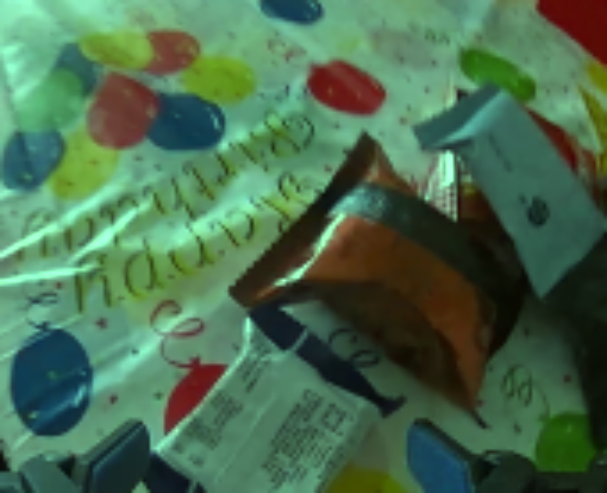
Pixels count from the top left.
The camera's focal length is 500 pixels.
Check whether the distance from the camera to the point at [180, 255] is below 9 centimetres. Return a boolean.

False

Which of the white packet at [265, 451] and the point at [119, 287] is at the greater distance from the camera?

The point at [119, 287].

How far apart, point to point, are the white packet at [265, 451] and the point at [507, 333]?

9.4 centimetres.

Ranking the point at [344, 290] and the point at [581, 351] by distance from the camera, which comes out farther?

The point at [581, 351].

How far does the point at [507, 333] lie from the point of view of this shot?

16.7 centimetres.

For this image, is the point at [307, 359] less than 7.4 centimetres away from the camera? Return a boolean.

False

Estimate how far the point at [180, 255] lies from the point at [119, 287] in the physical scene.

2.9 centimetres.

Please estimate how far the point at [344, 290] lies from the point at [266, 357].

3.6 centimetres.

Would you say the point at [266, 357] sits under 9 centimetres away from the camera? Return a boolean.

False

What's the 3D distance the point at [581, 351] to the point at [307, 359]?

12.3 centimetres.

